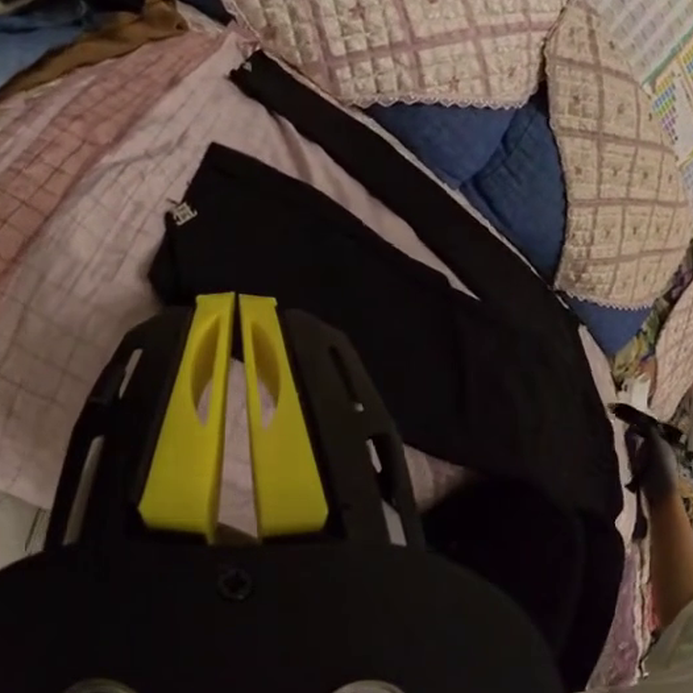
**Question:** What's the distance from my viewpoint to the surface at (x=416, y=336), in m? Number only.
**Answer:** 0.498

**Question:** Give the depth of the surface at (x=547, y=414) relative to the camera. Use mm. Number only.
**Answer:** 706

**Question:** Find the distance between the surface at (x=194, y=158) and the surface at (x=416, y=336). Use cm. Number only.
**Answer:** 35.4

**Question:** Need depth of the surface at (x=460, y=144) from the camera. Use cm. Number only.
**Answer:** 92.9

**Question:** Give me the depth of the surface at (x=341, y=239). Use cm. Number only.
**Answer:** 47.1

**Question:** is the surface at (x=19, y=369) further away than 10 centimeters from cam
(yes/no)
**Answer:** yes

